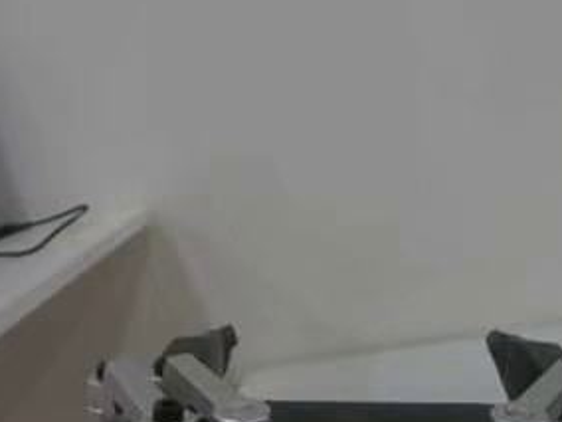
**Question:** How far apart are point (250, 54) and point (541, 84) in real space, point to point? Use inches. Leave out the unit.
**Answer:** 11.2

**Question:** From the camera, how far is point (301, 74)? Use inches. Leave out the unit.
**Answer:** 25.4

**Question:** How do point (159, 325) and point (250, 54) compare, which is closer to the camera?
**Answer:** point (250, 54)

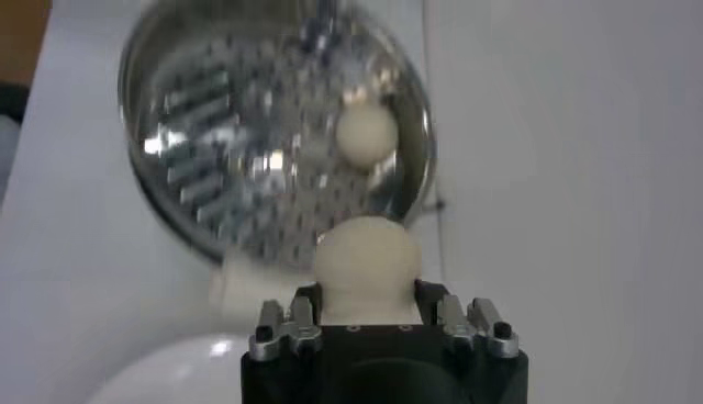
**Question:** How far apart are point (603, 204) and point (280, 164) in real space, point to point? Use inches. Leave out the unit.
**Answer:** 14.3

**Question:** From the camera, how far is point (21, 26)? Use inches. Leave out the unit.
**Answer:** 41.6

